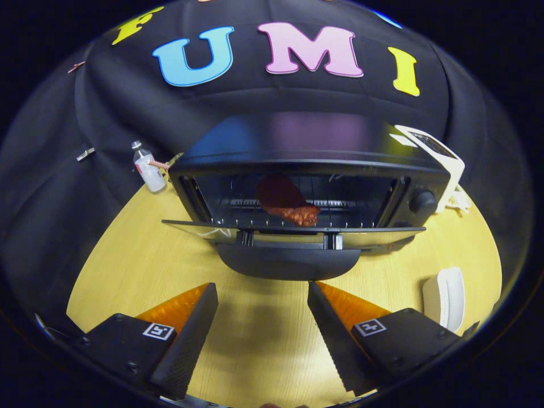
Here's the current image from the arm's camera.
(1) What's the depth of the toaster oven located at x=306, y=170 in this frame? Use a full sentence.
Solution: The toaster oven located at x=306, y=170 lies at roughly 16.0 cm from the camera.
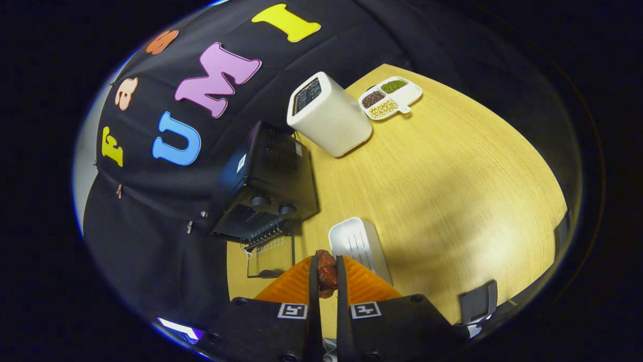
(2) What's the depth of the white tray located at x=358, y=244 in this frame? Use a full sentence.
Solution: The white tray located at x=358, y=244 lies at roughly 24.4 cm from the camera.
